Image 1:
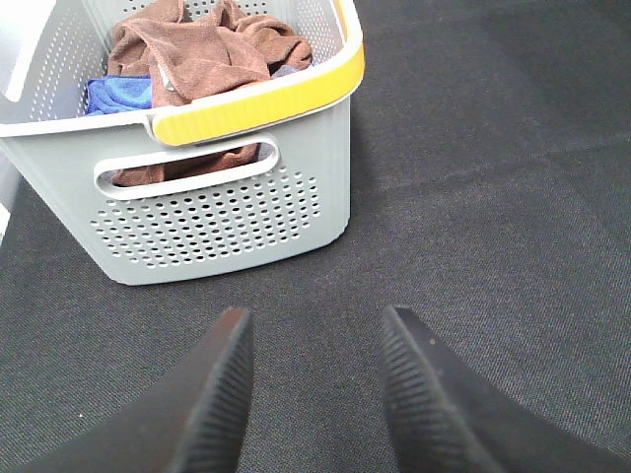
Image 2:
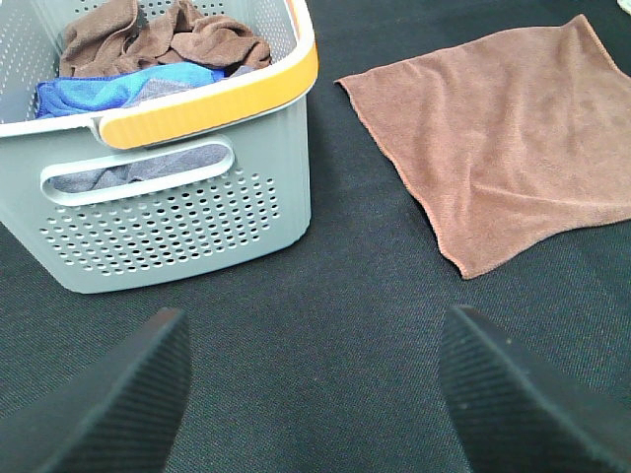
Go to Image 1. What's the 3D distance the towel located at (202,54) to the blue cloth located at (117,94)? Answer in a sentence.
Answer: From the towel located at (202,54) to the blue cloth located at (117,94) it is 3.7 inches.
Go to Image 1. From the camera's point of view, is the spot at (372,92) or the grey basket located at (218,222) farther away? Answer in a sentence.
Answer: Between the grey basket located at (218,222) and the spot at (372,92), the more distant from the lens is the spot at (372,92).
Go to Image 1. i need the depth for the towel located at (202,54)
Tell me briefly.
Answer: The towel located at (202,54) sits 19.9 inches from the camera.
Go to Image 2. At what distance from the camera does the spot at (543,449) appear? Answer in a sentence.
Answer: In camera coordinates, the spot at (543,449) has a depth of 2.9 inches.
